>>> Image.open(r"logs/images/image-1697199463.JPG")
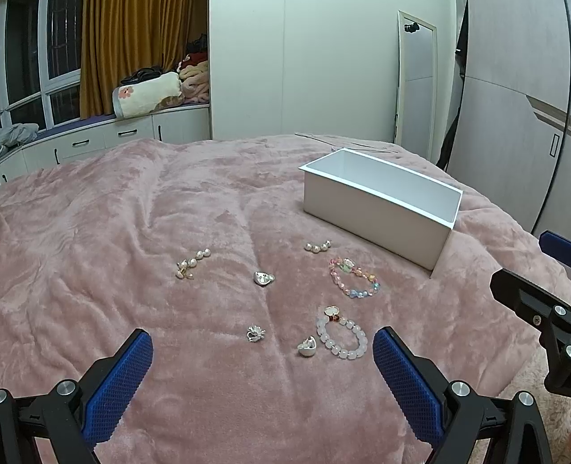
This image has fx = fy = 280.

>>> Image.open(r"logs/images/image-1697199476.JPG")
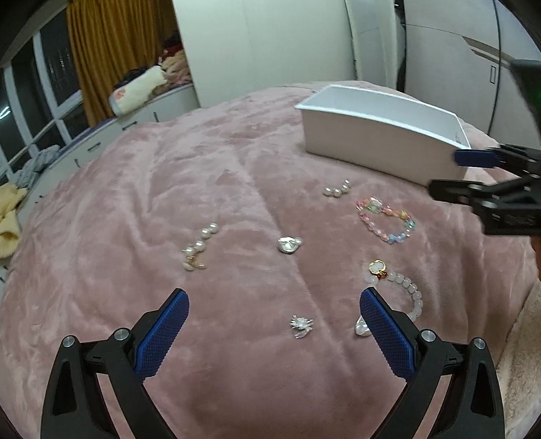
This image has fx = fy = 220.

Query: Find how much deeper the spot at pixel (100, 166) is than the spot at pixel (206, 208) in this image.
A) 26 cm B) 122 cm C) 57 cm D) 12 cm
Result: D
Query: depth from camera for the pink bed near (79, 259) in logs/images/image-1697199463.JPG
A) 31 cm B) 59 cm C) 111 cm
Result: A
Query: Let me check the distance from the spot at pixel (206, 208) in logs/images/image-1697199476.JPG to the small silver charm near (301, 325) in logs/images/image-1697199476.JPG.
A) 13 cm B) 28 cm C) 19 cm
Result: C
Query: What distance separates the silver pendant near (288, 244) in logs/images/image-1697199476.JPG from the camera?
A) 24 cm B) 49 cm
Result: A
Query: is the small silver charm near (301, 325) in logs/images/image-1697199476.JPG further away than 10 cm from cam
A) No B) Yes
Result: B
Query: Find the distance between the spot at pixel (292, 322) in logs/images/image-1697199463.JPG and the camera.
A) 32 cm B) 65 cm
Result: A
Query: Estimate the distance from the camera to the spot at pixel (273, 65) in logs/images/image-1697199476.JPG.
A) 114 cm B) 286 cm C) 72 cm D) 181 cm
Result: A
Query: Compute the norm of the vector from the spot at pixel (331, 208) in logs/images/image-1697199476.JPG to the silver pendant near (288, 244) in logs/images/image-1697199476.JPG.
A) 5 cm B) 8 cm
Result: B
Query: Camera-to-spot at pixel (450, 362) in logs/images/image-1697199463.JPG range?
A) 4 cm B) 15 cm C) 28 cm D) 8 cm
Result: C
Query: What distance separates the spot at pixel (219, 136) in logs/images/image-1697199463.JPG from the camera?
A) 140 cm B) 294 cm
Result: A
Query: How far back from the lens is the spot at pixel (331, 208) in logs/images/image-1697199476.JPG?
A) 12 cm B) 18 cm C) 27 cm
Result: C
